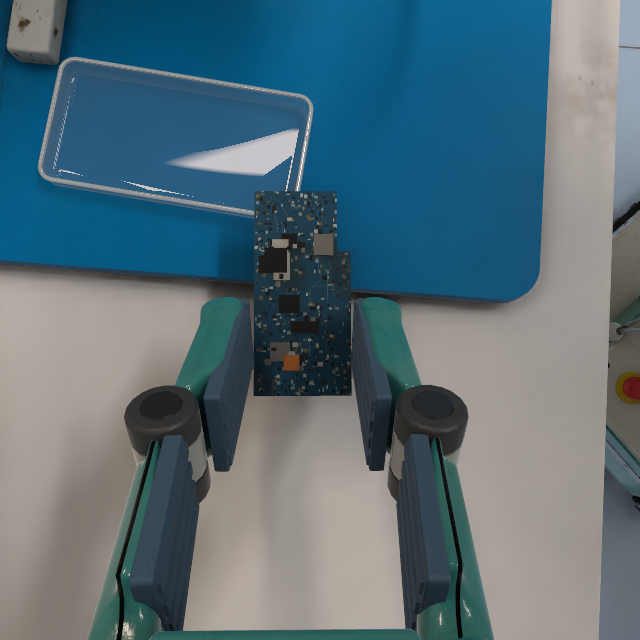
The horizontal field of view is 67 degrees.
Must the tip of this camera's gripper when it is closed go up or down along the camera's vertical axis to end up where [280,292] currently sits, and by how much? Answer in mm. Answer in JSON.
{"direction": "up", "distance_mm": 20}

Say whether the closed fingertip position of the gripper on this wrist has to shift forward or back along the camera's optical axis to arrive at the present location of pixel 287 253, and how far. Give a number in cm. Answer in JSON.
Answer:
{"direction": "forward", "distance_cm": 2.0}

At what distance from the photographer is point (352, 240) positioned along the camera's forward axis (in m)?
0.186

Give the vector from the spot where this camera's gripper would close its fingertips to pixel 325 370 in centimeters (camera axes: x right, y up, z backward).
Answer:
(0.7, -0.5, -1.9)

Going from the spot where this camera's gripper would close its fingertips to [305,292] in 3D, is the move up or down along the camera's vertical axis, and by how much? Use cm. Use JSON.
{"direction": "up", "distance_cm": 2.0}

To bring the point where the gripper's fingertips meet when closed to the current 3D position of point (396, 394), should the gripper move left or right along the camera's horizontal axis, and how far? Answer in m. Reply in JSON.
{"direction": "right", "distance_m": 0.023}

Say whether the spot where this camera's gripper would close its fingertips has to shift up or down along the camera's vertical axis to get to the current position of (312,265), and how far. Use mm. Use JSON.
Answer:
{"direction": "up", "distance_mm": 29}

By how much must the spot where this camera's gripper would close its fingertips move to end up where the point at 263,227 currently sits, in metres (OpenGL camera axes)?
(-0.013, 0.041, -0.022)

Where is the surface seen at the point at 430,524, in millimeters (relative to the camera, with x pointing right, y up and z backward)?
(18, -33, -79)

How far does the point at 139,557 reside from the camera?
0.241ft

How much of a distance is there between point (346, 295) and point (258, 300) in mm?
28

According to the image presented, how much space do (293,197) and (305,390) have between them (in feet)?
0.205

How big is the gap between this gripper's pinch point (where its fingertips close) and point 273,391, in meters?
0.023

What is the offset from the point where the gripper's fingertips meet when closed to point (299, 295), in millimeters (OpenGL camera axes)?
(-1, 19, -20)

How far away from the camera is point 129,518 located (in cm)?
8.7

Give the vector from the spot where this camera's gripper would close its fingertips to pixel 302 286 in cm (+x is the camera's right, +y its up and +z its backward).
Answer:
(0.0, 2.2, -2.0)

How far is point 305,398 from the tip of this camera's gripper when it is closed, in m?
0.058

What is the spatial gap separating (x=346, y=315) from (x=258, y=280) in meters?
0.030

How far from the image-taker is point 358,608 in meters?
0.185

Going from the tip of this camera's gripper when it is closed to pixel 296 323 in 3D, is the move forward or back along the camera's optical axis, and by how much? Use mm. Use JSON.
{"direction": "forward", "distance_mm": 19}
